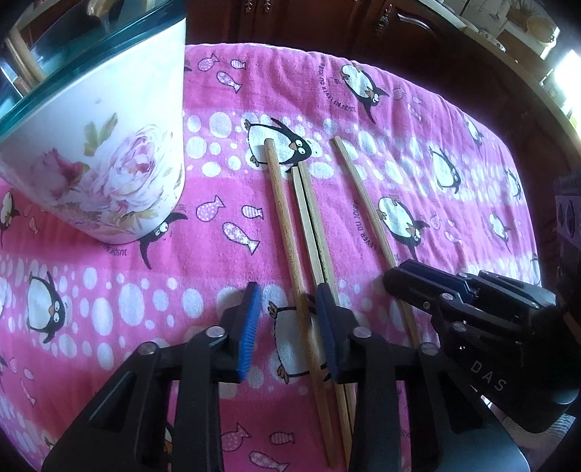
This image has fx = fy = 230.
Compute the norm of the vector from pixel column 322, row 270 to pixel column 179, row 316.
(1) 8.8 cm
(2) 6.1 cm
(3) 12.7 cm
1
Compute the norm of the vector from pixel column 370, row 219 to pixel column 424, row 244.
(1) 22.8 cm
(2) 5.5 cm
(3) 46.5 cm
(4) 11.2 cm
2
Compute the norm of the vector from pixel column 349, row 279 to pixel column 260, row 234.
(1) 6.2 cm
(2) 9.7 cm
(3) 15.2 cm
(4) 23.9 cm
1
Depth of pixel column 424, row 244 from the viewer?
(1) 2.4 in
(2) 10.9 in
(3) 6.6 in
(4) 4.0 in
3
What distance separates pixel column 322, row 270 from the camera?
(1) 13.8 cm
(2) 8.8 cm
1
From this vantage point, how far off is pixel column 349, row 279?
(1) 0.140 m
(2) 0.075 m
1
